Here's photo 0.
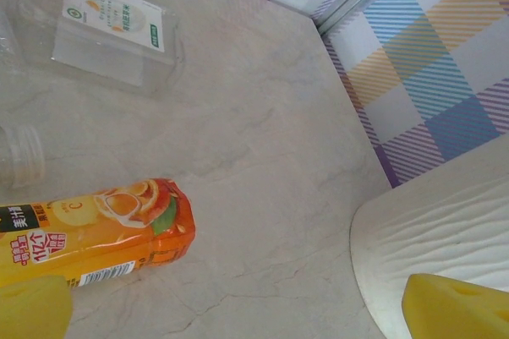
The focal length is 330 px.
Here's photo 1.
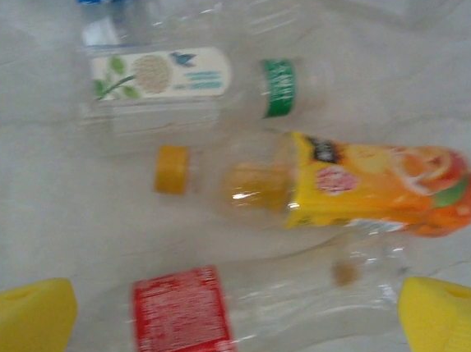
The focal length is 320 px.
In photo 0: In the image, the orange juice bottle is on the left.
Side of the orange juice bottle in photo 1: right.
